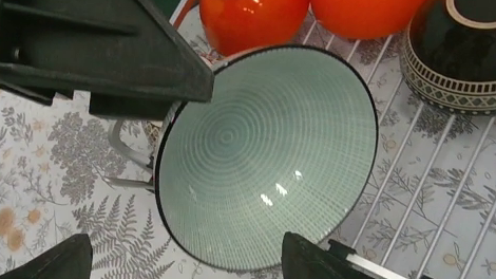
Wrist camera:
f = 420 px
Distance from the fingertips to the black patterned bowl at pixel x=474, y=37: 0.245 metres.
The side of the gripper that the rack at pixel x=442, y=196 is on is the right.
